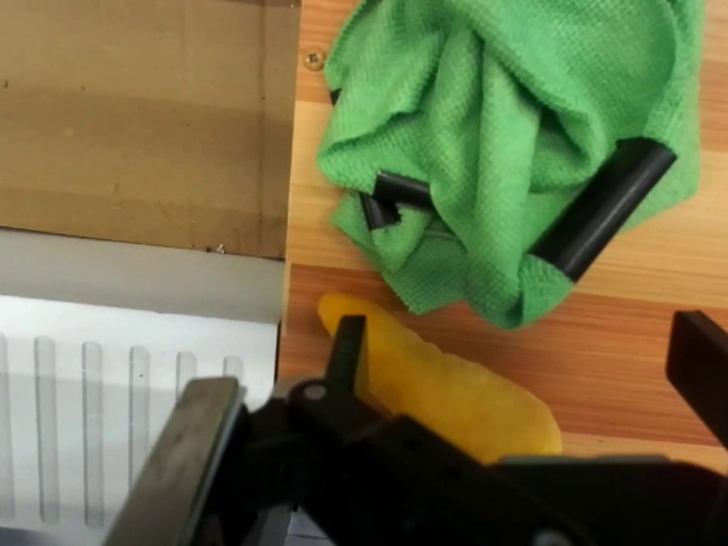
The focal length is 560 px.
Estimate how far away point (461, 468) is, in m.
0.081
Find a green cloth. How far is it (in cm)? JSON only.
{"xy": [499, 87], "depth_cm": 15.6}
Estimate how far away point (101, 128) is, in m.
0.302
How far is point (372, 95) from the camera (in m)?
0.174
